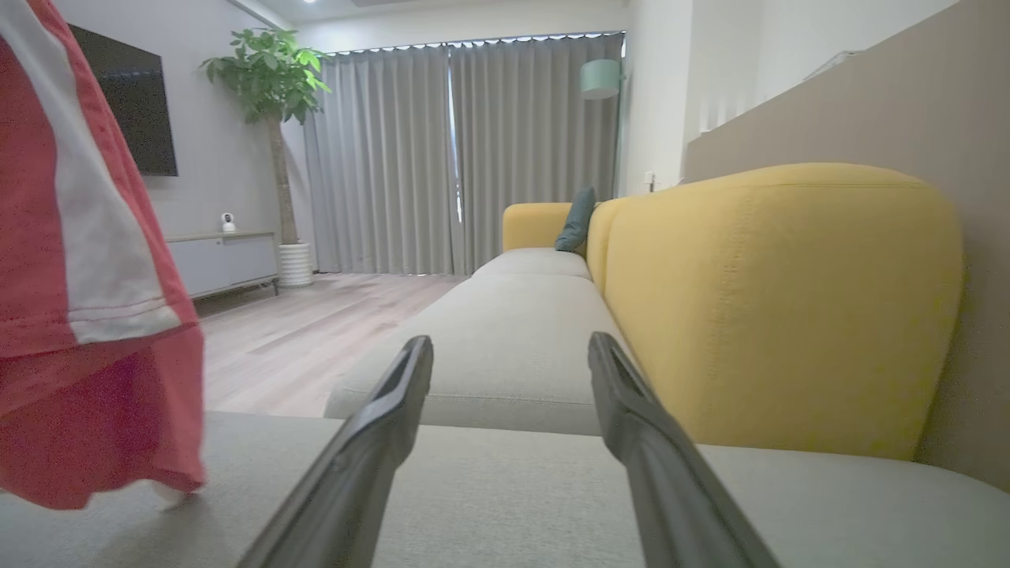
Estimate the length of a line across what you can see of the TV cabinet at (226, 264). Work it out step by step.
Real span ≈ 36.3 cm
Edge pixels: (220, 233), (231, 288)
Apparent span = √((231 − 220)² + (288 − 233)²) = 56 px
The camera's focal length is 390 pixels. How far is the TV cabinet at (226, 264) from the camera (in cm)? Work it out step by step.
Depth = focal length × real span ÷ apparent span = 390 × 36.3 ÷ 56 = 252.8 cm
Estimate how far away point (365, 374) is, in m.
0.682
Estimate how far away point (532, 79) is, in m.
3.454
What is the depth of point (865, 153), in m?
0.631
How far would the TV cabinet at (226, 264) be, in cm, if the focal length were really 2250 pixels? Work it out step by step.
Depth = focal length × real span ÷ apparent span = 2250 × 36.3 ÷ 56 = 1458.5 cm
